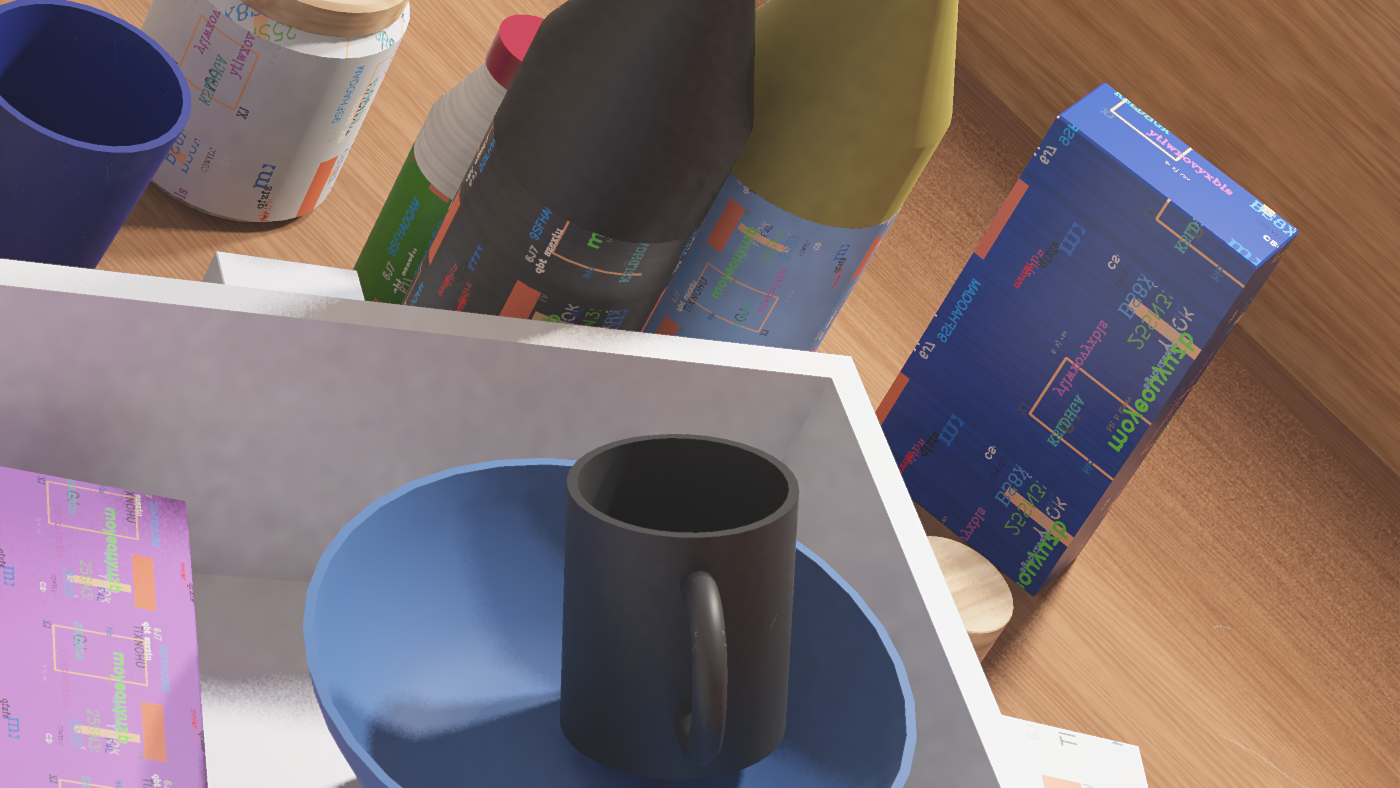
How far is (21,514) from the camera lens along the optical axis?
1140 mm

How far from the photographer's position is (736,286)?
4.262ft

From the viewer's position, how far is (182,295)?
3.837 ft

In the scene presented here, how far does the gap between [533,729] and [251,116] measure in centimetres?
30.1

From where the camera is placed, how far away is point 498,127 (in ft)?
4.06

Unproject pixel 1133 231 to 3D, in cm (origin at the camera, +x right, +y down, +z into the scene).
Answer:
(15.2, -5.7, 135.0)

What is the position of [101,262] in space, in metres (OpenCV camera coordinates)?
(-0.210, -0.046, 1.353)

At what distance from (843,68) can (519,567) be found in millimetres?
199

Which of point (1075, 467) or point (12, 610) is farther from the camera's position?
point (1075, 467)

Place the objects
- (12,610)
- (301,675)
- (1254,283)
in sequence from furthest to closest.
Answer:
(1254,283)
(301,675)
(12,610)

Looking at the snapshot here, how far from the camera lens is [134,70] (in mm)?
1306

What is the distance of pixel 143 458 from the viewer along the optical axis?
47.67 inches

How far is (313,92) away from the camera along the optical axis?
4.451ft

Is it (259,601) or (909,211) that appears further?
(909,211)

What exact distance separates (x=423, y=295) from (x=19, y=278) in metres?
0.17

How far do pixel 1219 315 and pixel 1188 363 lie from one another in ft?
0.08

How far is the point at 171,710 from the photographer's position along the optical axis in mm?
1108
